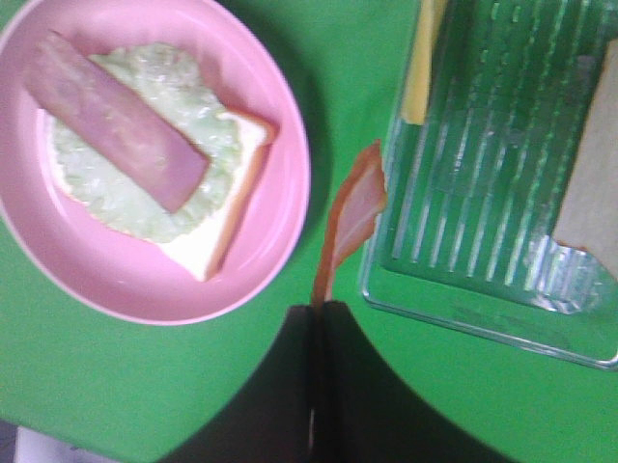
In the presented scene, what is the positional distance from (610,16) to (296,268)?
221 mm

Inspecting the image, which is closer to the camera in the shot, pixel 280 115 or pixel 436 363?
pixel 280 115

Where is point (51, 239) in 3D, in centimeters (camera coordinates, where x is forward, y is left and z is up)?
(32.0, 16.9, -1.7)

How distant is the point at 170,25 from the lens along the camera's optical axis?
0.928ft

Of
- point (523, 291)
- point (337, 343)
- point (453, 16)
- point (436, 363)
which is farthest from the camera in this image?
point (436, 363)

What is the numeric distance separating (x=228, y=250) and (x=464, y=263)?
14.8 centimetres

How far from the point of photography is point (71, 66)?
280 mm

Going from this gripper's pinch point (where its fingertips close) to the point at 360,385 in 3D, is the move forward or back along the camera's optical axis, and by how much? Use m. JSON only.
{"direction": "back", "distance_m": 0.040}

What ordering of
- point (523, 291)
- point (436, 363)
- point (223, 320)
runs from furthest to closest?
point (223, 320)
point (436, 363)
point (523, 291)

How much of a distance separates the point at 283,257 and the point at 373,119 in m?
0.096

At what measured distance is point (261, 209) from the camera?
0.993ft

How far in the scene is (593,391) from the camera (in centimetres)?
29.0

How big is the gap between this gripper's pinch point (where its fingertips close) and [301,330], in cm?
2.0

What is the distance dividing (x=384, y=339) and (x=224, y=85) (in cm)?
18.7

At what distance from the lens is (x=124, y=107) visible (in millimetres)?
280

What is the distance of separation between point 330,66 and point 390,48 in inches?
1.37

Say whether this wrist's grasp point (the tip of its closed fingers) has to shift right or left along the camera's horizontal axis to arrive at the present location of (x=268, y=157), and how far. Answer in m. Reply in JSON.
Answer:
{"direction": "left", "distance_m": 0.025}

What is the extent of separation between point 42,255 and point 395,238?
226 mm

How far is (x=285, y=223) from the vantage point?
0.943 feet

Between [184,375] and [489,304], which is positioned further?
[184,375]

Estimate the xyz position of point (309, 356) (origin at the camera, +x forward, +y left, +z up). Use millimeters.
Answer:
(94, 0, -28)

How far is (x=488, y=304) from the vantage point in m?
0.292

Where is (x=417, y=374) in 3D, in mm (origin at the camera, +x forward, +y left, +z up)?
(311, -69, -103)

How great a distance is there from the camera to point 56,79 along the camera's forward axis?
0.931ft

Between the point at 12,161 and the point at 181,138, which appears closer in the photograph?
the point at 181,138

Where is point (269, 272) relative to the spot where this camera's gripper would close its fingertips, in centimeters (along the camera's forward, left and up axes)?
(16.5, 2.3, -0.3)

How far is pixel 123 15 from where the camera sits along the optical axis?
286mm
